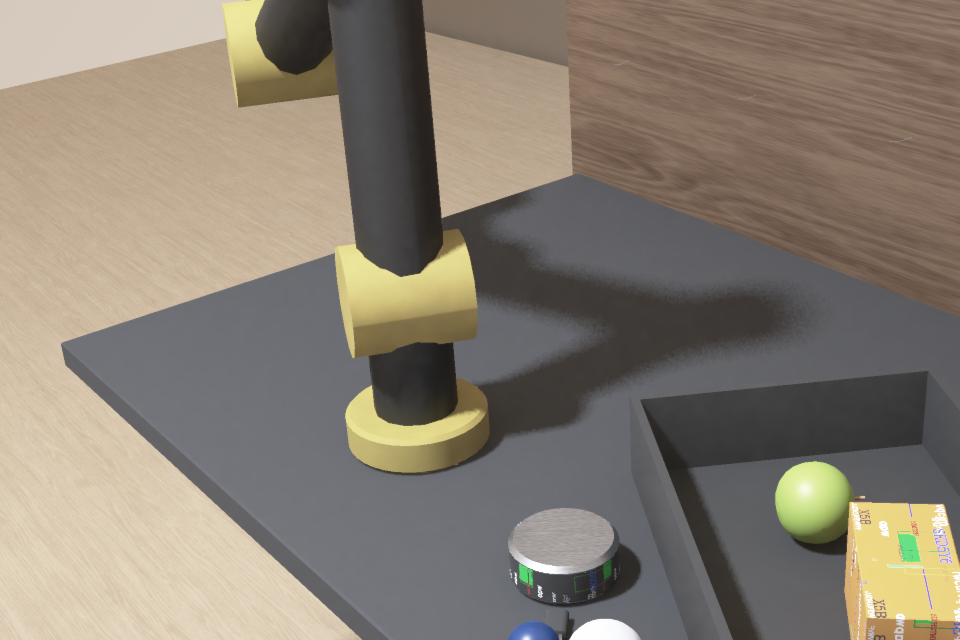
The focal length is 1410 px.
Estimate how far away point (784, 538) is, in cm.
110.9
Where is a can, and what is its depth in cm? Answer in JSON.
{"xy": [564, 556], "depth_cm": 105.2}
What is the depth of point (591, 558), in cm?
104.8
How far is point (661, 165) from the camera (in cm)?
174.3
